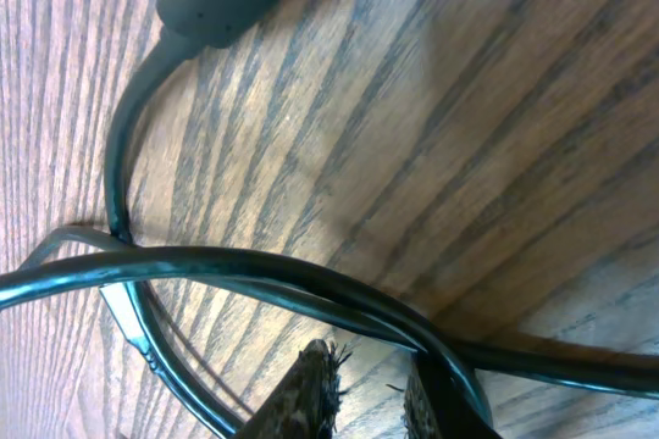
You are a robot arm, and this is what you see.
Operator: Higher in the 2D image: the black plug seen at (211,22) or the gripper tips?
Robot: In the 2D image, the black plug seen at (211,22) appears higher than the gripper tips.
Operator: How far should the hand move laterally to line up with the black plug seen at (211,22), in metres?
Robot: Around 0.031 metres left.
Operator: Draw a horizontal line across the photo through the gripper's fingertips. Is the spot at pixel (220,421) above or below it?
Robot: The spot at pixel (220,421) appears below the gripper's fingertips in the photo.
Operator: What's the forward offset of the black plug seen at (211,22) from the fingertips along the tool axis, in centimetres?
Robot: 0.9 centimetres more.
